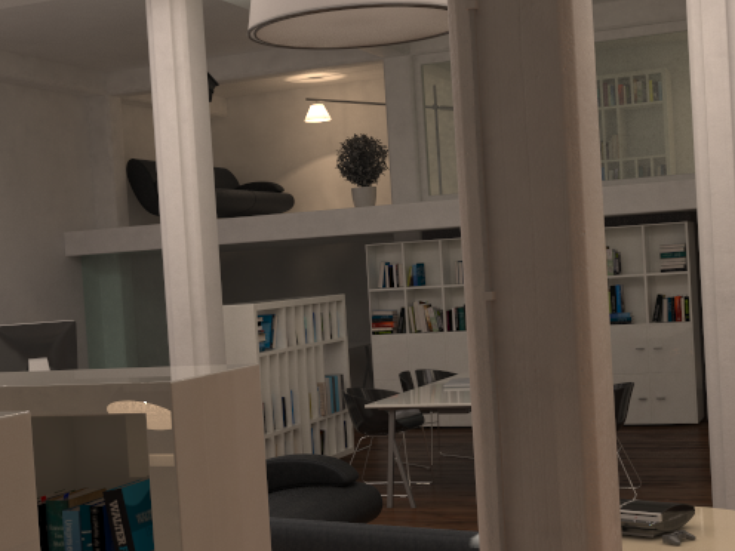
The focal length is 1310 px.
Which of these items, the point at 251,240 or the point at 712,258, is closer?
the point at 712,258

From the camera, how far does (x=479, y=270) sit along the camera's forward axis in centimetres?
436

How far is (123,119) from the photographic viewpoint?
2057 centimetres

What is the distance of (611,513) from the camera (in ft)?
14.6

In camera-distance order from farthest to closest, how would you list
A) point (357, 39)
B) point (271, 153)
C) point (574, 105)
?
point (271, 153), point (357, 39), point (574, 105)

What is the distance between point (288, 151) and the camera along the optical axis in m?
22.8

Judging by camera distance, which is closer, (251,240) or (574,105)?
(574,105)

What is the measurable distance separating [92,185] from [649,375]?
8663 mm

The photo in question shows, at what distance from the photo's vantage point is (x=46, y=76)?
710 inches

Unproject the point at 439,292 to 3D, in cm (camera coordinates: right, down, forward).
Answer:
(96, 23, 1763)

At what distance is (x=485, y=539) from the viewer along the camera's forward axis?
439 cm

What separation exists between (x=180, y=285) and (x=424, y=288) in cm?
597

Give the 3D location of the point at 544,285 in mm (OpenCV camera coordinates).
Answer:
(571, 32, 4286)

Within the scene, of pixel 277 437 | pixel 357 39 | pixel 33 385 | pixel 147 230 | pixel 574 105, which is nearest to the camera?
pixel 33 385

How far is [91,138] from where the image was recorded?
64.4 feet

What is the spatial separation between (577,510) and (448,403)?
7.31m

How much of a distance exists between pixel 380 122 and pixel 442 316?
19.0 ft

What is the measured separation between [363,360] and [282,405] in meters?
9.18

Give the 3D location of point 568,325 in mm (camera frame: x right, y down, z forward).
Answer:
(645, 161, 4265)

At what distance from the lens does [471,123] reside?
4360mm

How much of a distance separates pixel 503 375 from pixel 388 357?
13205 mm

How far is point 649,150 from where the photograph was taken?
1690cm

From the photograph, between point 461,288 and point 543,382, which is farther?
point 461,288
